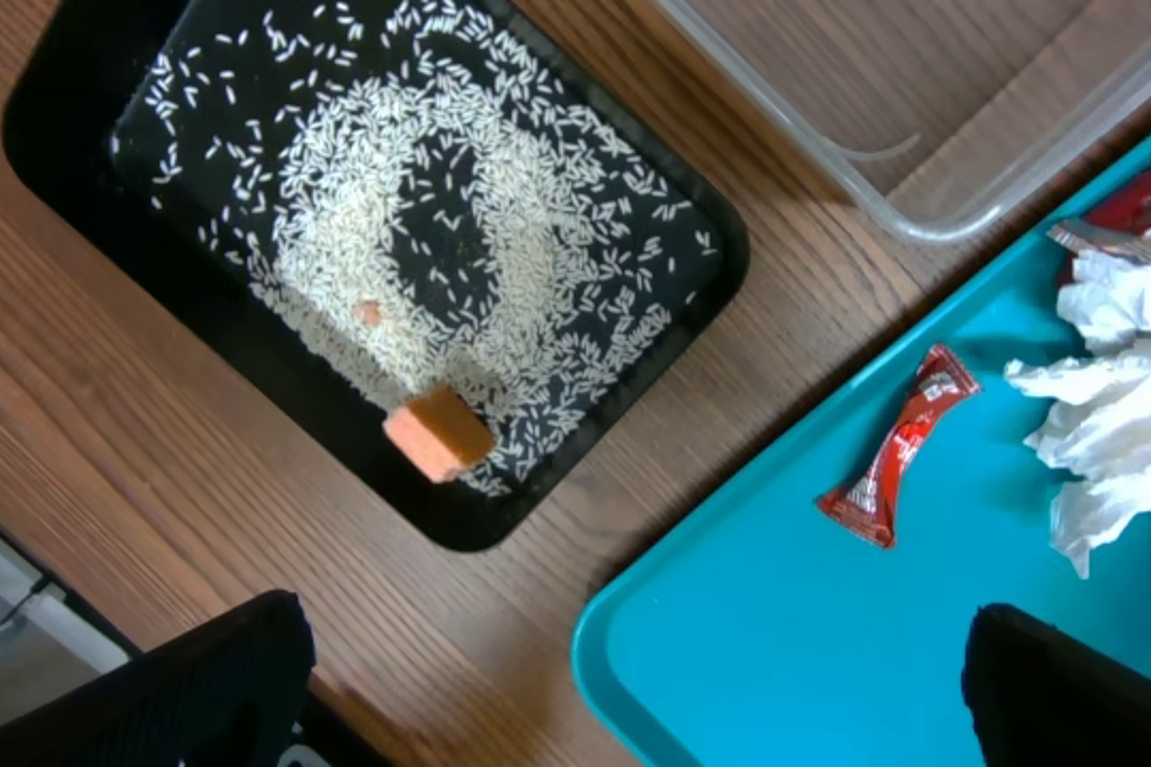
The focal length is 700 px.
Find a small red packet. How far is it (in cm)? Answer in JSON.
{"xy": [862, 503], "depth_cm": 28.8}
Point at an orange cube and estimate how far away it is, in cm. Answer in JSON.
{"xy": [435, 429], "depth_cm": 28.8}
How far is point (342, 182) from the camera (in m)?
0.30
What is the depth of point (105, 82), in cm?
29.6
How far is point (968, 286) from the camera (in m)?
0.27
